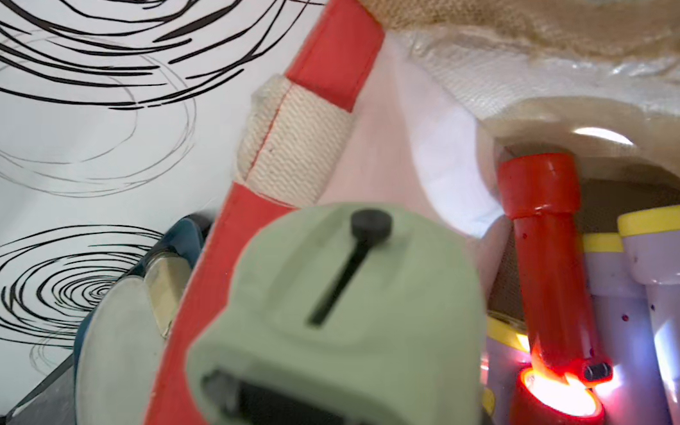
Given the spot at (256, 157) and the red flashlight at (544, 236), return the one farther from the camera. Looks like the red flashlight at (544, 236).
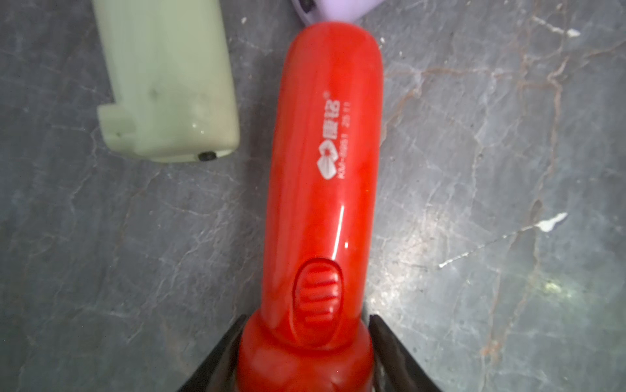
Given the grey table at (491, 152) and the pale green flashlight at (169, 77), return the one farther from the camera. Looks like the grey table.
